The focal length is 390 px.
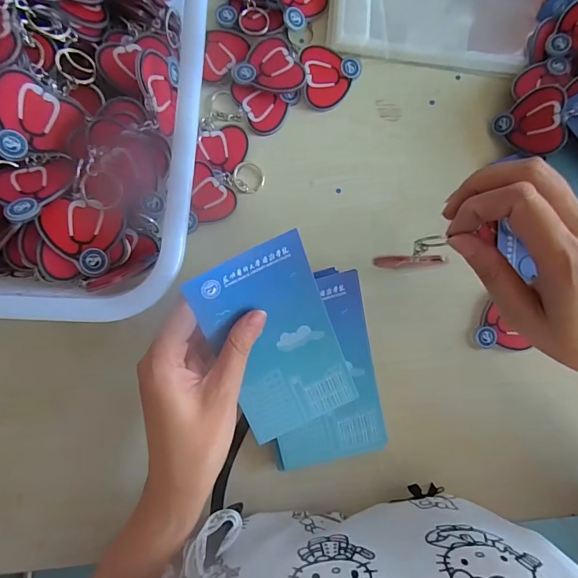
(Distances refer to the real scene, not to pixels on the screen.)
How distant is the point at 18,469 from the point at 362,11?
17.67 inches

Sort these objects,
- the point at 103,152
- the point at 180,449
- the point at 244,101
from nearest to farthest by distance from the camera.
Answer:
1. the point at 180,449
2. the point at 103,152
3. the point at 244,101

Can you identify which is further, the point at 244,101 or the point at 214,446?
the point at 244,101

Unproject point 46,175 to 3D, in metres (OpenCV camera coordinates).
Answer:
(-0.161, -0.075, 0.260)

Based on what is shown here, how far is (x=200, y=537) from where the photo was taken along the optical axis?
0.725 ft

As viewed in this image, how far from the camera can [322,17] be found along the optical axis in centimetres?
33.4

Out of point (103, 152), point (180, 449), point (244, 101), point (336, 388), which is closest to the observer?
point (180, 449)

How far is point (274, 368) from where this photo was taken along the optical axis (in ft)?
0.888

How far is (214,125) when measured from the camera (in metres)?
0.317

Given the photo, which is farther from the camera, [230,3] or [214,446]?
[230,3]

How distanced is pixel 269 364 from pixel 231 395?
0.140 ft

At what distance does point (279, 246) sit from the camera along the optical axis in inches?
9.67

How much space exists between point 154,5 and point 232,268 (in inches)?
7.74

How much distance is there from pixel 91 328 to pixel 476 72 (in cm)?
38.8

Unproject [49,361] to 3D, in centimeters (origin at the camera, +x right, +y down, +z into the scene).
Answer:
(-18.6, 5.6, 30.5)

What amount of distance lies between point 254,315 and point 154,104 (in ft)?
0.501

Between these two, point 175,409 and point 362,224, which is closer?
point 175,409

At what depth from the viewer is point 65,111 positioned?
25.5cm

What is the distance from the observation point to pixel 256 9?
0.320 m

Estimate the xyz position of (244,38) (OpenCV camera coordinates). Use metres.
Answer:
(-0.037, -0.206, 0.322)

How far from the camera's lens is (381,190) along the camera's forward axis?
0.325m

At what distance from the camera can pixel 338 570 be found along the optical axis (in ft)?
0.678

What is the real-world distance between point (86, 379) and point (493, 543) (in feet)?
0.971
